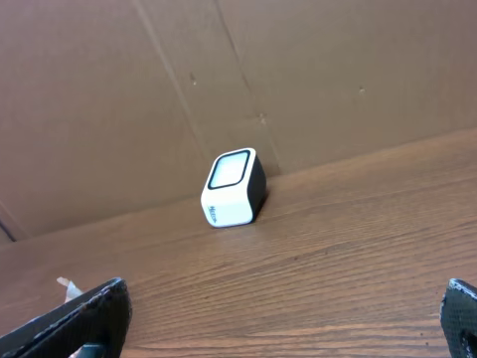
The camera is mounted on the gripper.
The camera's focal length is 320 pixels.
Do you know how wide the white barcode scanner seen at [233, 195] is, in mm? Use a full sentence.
To fit around the white barcode scanner seen at [233, 195], the fingers should spread 112 millimetres.
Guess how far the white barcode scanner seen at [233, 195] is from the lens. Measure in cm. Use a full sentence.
The white barcode scanner seen at [233, 195] sits 51.4 centimetres from the camera.
